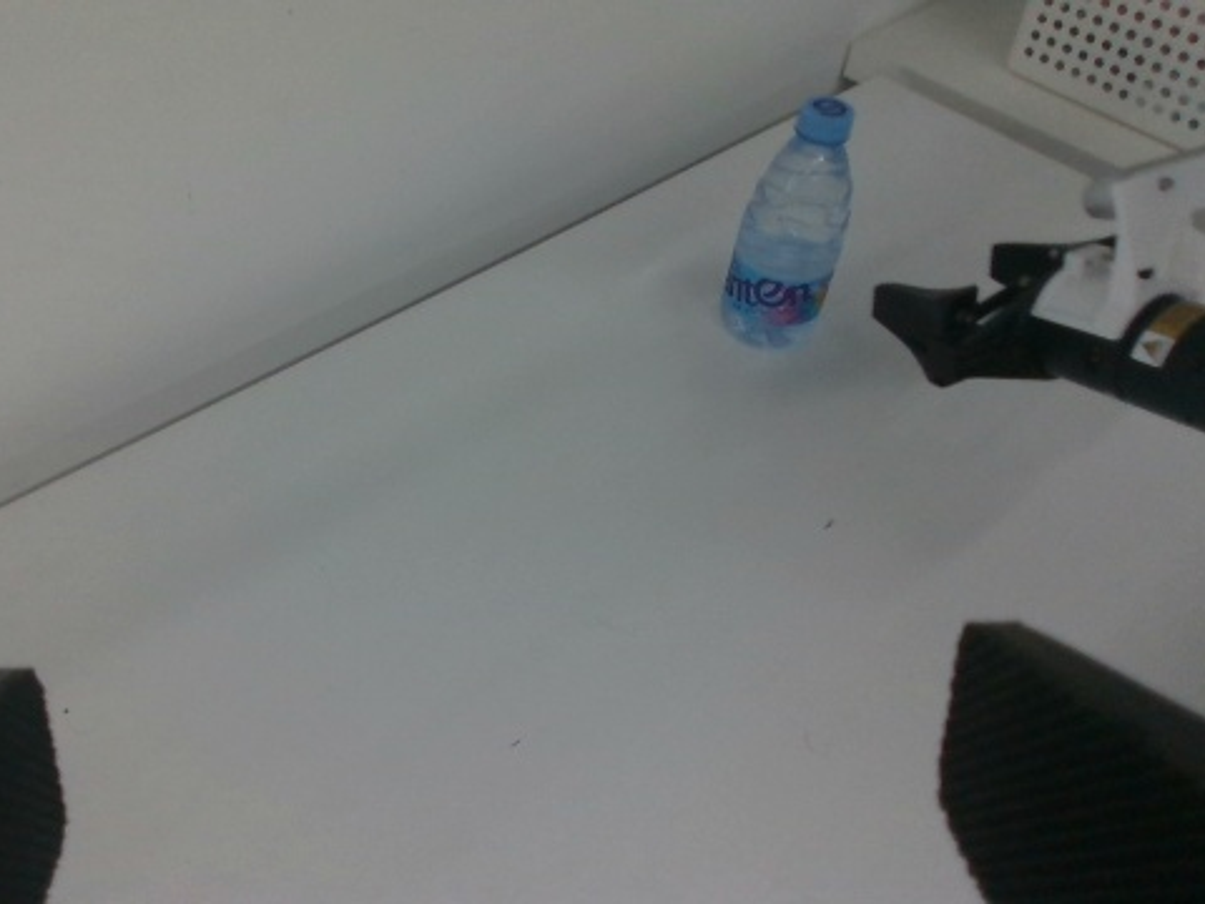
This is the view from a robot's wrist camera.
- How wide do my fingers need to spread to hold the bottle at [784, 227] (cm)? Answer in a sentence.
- The width across the bottle at [784, 227] works out to 6.3cm.
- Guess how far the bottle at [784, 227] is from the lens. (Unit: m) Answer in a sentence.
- Seen from the camera, the bottle at [784, 227] lies at a depth of 0.687m.
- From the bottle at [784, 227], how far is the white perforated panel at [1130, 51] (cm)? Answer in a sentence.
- The vector from the bottle at [784, 227] to the white perforated panel at [1130, 51] has a length of 39.1cm.
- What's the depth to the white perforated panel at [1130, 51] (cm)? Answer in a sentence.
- The white perforated panel at [1130, 51] has a depth from the camera of 85.8cm.
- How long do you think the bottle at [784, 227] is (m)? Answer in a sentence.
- The true length of the bottle at [784, 227], not its pixel size, is 0.155m.
